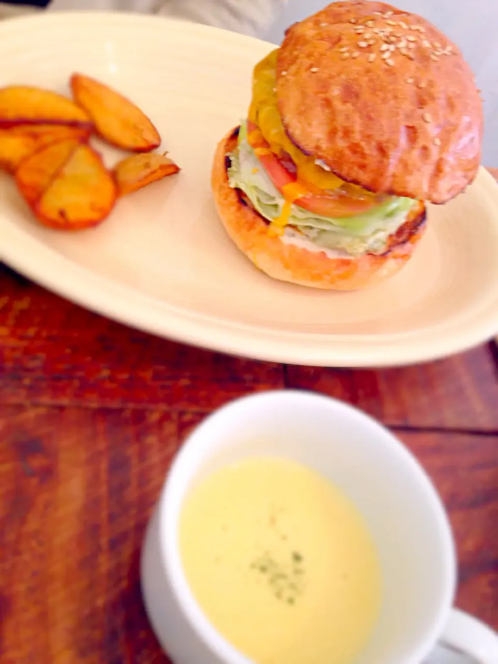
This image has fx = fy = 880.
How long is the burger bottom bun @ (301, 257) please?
4 inches

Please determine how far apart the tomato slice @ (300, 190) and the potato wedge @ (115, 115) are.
4 inches

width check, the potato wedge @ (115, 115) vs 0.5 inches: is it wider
yes

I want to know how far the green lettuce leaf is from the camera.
16 inches

